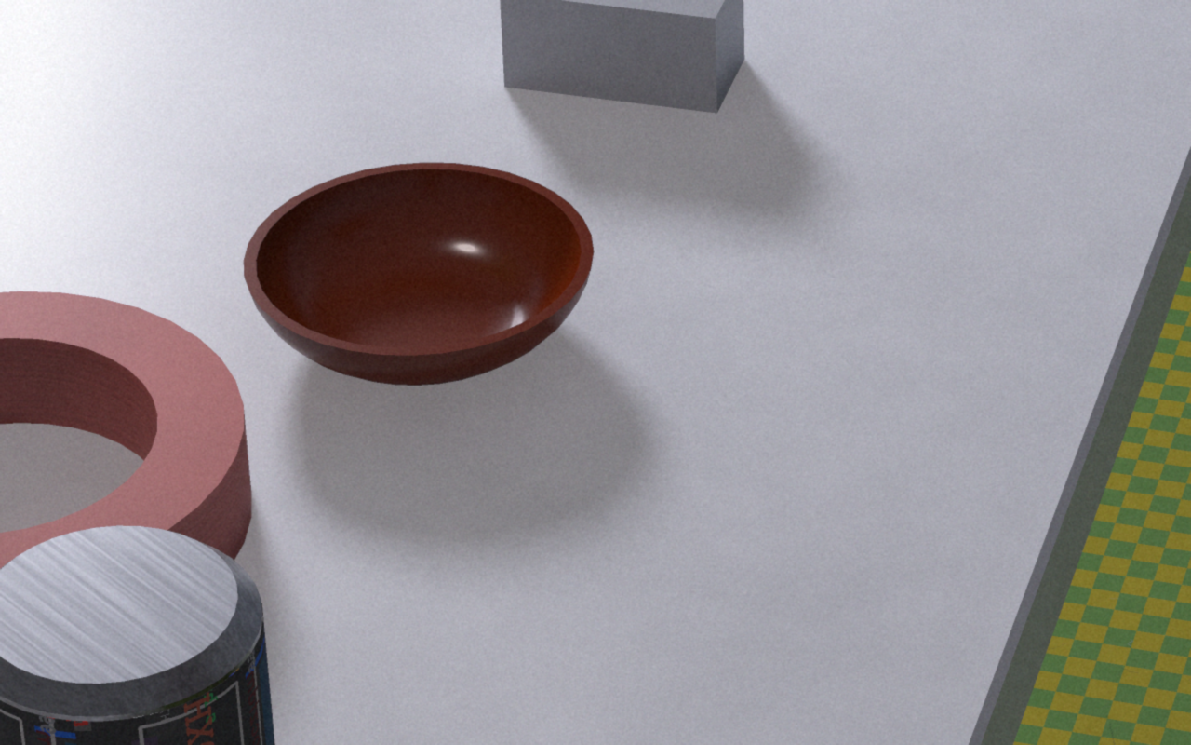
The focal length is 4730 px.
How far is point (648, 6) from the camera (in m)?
1.194
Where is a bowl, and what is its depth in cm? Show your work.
Location: (419, 271)
Opposite edges: (244, 273), (589, 273)
Span in the image = 589 − 244 = 345 px
Actual span ≈ 8.1 cm
Distance = focal length × actual span / span in the image = 4730 × 8.1 / 345 = 111.1 cm
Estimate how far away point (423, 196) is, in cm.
114.7
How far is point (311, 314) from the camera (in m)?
1.125
